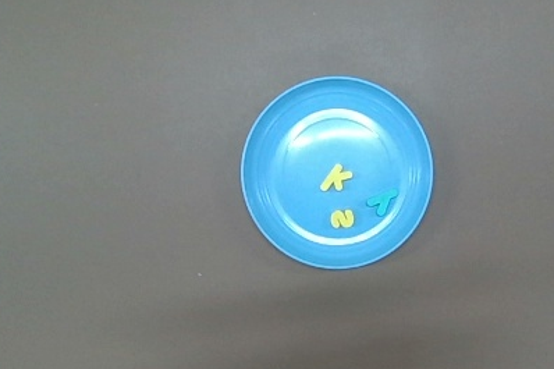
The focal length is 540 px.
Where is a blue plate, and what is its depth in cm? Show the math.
Pixel: (337, 155)
Edges: (241, 172), (432, 172)
Size in pixels = 432 − 241 = 191 px
Physical size ≈ 19.7 cm
Depth = focal length × physical size / size in pixels = 540 × 19.7 / 191 = 55.7 cm
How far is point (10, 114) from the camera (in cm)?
56.8
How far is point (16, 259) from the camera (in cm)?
58.6
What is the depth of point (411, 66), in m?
0.57
